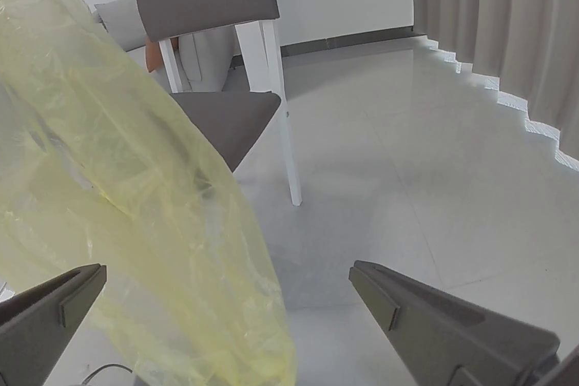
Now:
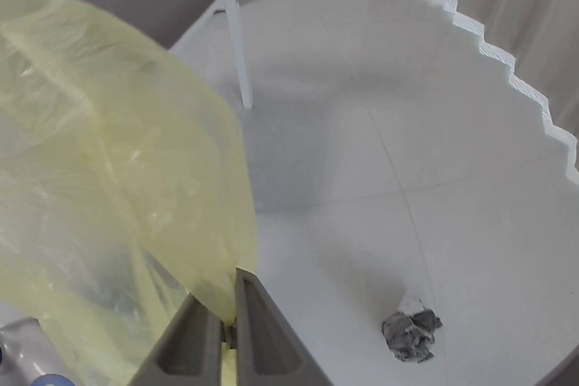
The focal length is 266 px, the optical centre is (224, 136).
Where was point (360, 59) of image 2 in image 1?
[404, 152]
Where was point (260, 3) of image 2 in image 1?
[307, 96]
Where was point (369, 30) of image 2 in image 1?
[413, 120]
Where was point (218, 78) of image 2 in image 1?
[269, 174]
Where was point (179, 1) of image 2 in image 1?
[238, 124]
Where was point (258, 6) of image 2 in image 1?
[306, 100]
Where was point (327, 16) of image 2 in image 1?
[371, 108]
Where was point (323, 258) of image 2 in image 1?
[362, 355]
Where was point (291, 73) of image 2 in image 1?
[338, 169]
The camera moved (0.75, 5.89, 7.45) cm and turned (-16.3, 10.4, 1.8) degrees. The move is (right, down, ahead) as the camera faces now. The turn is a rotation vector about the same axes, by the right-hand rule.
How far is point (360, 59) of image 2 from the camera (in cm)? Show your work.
In image 1: (404, 152)
Lens distortion: too large to triangulate
Depth ~ 88.2 cm
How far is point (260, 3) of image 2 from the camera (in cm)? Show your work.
In image 1: (307, 96)
Lens distortion: too large to triangulate
Depth ~ 127.7 cm
